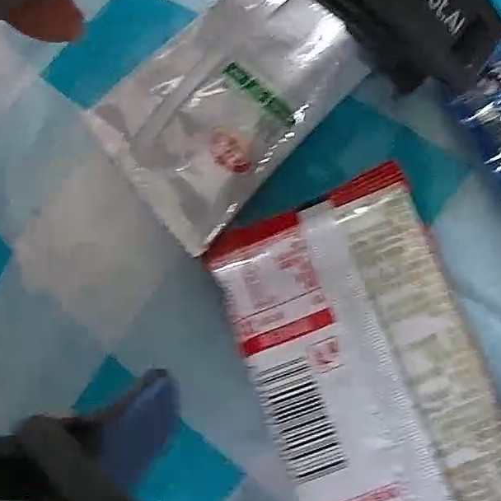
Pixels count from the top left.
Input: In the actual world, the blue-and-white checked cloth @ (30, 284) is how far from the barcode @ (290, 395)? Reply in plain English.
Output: Looks like 3.8 in.
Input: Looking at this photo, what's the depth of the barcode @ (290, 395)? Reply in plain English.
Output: Roughly 6.0 in from the viewpoint.
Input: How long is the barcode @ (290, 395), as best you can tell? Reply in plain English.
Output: I make the barcode @ (290, 395) about 1.2 in.
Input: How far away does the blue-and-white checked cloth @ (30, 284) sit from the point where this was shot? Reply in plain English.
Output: The camera is 7.2 in from the blue-and-white checked cloth @ (30, 284).
